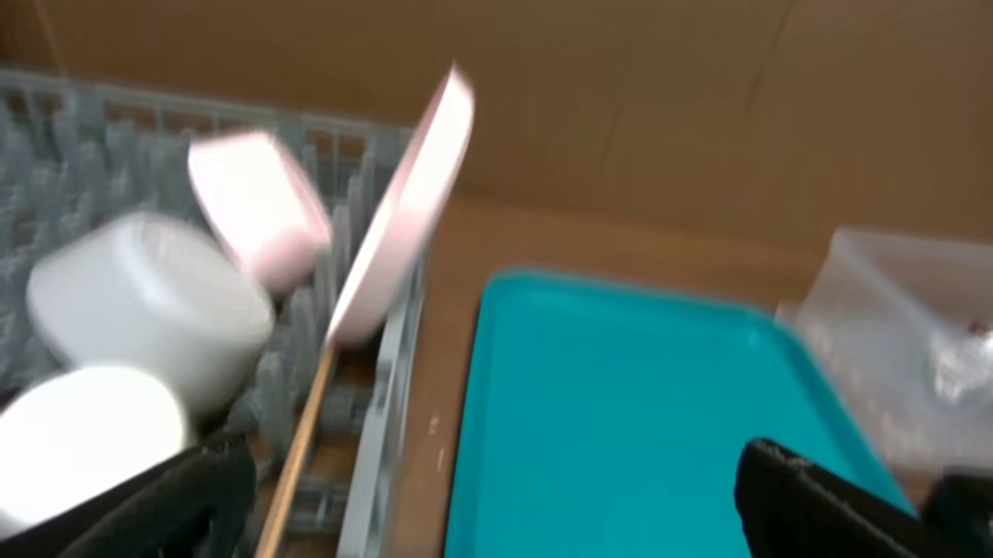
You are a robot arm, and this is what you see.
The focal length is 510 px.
How far away does the wooden chopstick at <284, 489> sit from the point where this was shot?
A: 454mm B: 825mm C: 249mm
Answer: C
how much left or right till im lined up with the wooden chopstick at <284, 489>
A: left: 106mm B: right: 106mm
Answer: A
